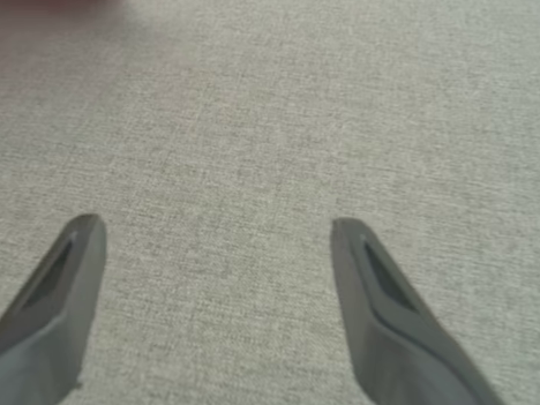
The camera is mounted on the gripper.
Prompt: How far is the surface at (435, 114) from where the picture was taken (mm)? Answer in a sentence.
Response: The camera is separated from the surface at (435, 114) by 235 millimeters.

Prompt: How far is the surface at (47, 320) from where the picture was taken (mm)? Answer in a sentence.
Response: The camera is separated from the surface at (47, 320) by 77 millimeters.

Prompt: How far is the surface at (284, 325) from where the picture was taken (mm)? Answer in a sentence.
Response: The camera is separated from the surface at (284, 325) by 163 millimeters.

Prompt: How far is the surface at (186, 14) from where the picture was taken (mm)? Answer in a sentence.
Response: The camera is separated from the surface at (186, 14) by 287 millimeters.

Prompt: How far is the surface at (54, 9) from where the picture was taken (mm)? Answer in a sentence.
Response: The camera is separated from the surface at (54, 9) by 283 millimeters.

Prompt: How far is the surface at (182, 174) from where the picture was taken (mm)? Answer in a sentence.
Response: The camera is separated from the surface at (182, 174) by 200 millimeters.

